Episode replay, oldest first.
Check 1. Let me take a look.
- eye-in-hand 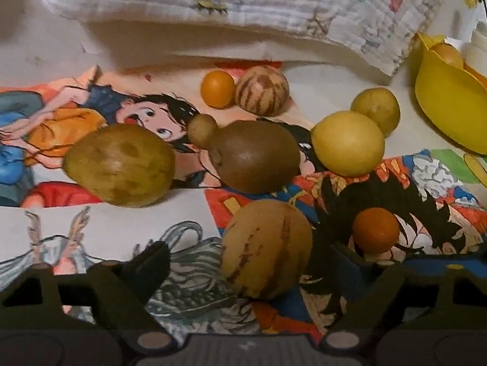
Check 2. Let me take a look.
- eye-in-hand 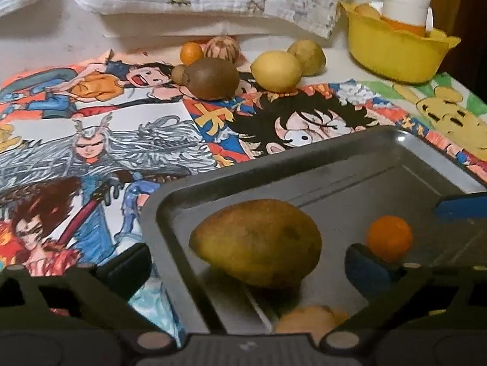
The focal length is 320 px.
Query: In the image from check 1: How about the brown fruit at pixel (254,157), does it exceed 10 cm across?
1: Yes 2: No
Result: 2
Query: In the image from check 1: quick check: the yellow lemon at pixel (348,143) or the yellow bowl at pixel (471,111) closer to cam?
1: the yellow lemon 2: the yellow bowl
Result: 1
